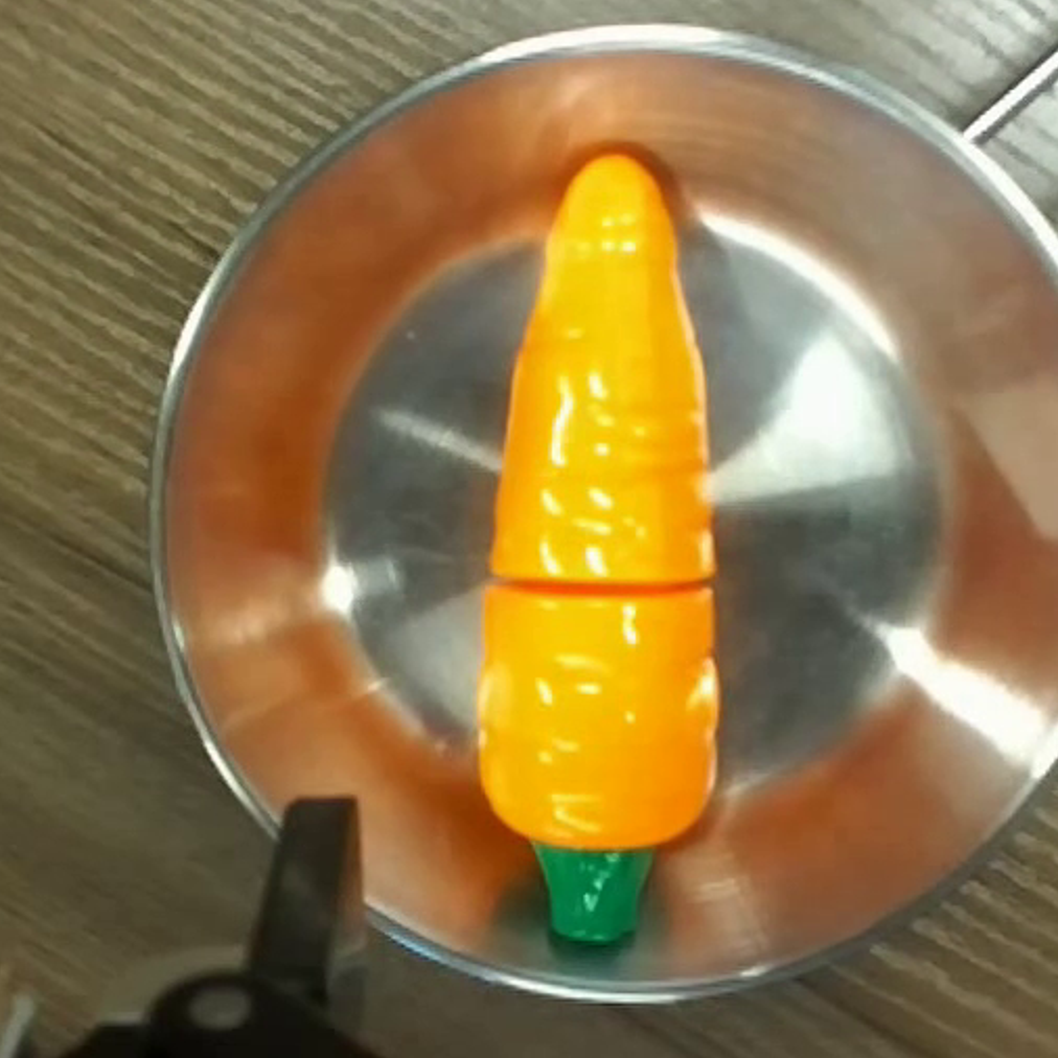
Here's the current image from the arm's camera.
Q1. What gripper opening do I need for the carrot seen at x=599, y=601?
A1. 1.1 inches

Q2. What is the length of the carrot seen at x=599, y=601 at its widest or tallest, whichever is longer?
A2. 4.3 inches

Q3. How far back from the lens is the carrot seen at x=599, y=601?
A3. 7.9 inches

